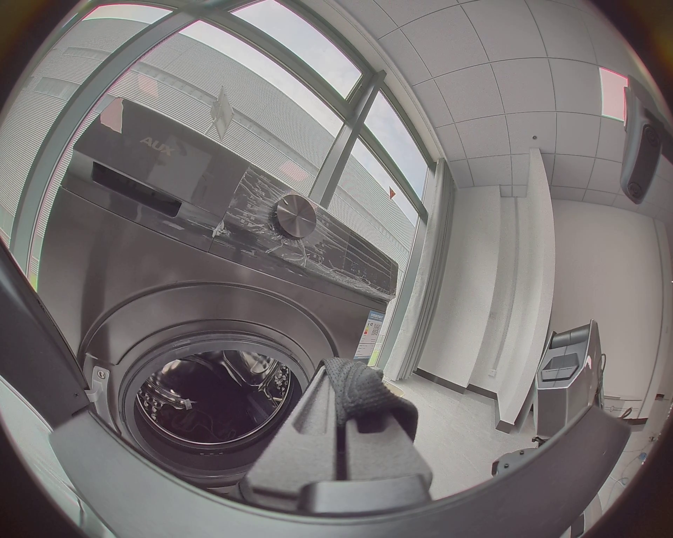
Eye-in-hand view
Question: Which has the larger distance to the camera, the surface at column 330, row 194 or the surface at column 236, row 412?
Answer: The surface at column 330, row 194.

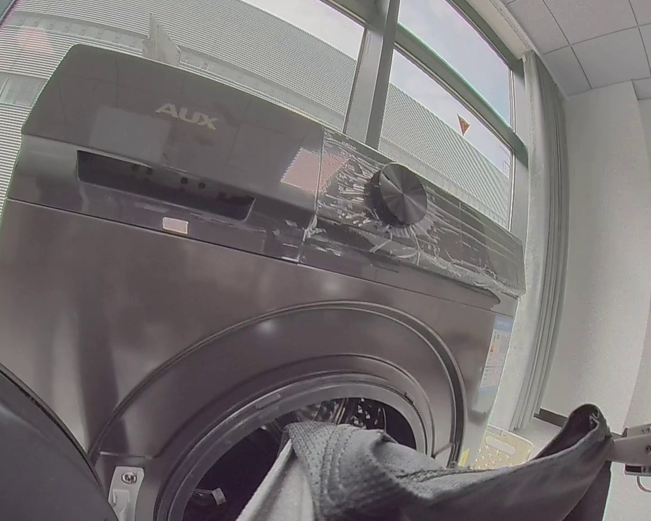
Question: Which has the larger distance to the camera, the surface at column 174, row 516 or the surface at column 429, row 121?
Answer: The surface at column 429, row 121.

